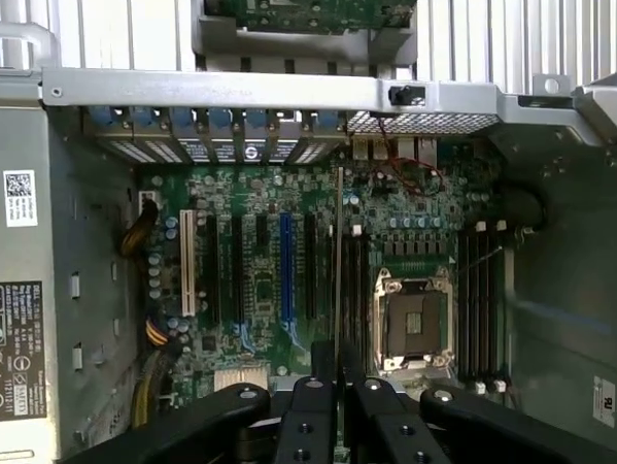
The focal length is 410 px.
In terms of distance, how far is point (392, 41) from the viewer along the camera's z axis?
364mm

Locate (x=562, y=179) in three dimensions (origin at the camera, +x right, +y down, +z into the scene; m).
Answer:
(0.198, -0.041, 0.317)

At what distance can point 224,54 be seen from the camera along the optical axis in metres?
0.36

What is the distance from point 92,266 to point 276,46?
247 millimetres

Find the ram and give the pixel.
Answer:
(337,254)

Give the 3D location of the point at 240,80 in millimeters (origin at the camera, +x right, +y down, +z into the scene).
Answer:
(-33, -73, 196)

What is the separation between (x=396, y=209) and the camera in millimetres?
367

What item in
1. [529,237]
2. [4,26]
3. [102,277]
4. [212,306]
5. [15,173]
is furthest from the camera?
[529,237]

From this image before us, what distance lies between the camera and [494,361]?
0.39 meters

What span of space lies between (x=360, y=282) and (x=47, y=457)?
9.87 inches

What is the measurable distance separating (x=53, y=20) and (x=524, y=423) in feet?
1.38

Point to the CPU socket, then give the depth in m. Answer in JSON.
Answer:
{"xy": [416, 322], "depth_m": 0.372}

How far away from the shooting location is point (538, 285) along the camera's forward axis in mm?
352

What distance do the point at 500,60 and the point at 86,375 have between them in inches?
17.43

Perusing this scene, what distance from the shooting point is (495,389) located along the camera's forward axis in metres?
0.38

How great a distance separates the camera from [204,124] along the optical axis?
0.23 meters

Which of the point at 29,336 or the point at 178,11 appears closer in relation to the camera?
the point at 29,336

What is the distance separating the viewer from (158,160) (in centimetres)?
30.9

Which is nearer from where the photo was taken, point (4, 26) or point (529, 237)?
point (4, 26)
